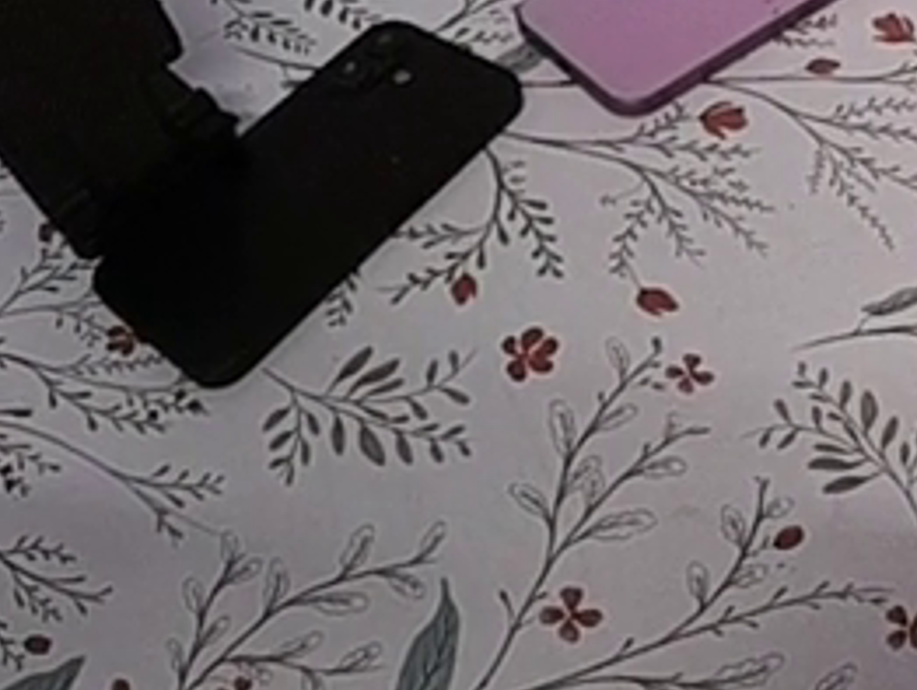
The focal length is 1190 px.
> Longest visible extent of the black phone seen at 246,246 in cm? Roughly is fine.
15 cm.
